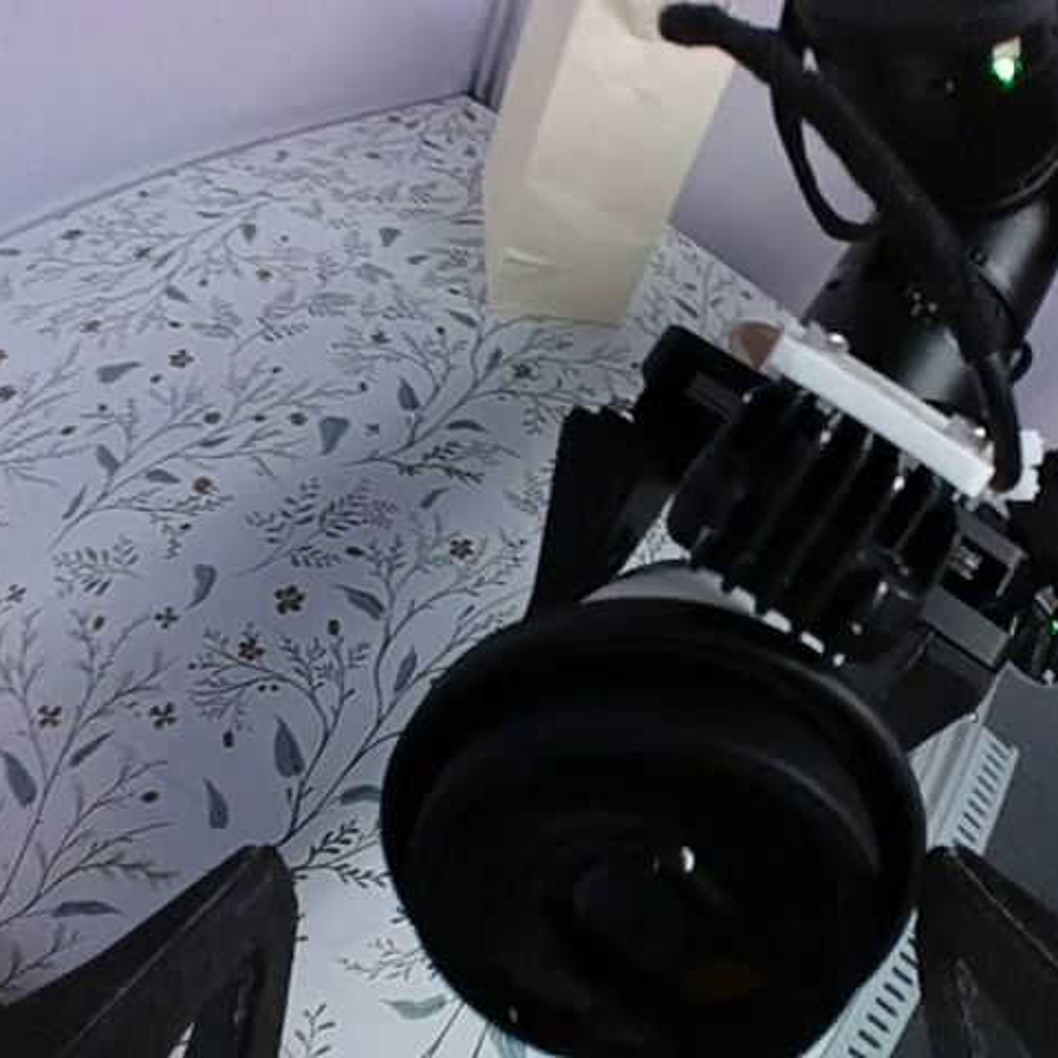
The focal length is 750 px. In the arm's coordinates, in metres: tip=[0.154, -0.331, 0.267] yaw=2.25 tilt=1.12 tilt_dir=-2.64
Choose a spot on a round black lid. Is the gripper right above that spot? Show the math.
Round black lid: pixel (653, 849)
Going straight down, the gripper lands at: (591, 903)
Error right in the image ≈ 0.006 m
Error up in the image ≈ 0.007 m
Image right, in the arm's axes = (cos(yaw), sin(yaw)) = (cos(2.25), sin(2.25)) = (-0.628, 0.778)
Image up, in the arm's axes = (-sin(yaw), cos(yaw)) = (-0.778, -0.628)
Move = error right × image right + error up × image up = 0.006 × (-0.628, 0.778) + 0.007 × (-0.778, -0.628) = (-0.009, 0.000) m
New position = tip + move = (0.154, -0.331) + (-0.009, 0.000) = (0.145, -0.331) m
Distance to move = √((-0.009)² + 0.000²) = 0.009 m
Lined up (within 0.02 m)? 0.009 < 0.02, so yes
